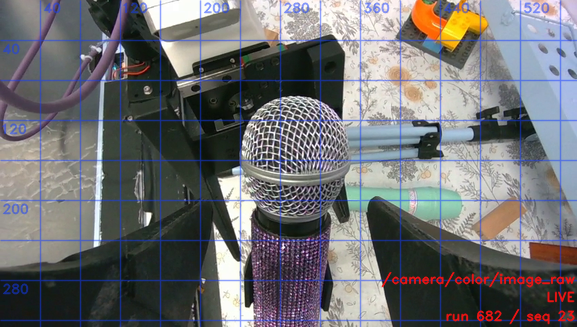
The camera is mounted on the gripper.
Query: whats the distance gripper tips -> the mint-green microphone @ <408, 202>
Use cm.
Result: 28.8
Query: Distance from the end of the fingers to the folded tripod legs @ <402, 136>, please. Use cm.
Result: 32.1
